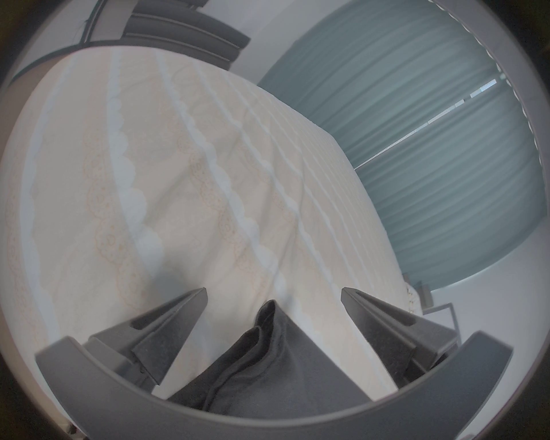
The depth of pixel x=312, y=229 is 20.1 centimetres.
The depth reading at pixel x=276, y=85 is 143.4 centimetres.
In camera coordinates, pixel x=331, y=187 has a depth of 35.2 centimetres.
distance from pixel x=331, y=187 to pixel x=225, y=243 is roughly 31.6 centimetres
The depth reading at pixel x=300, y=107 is 140.1 centimetres.
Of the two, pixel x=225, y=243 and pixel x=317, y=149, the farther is pixel x=317, y=149.
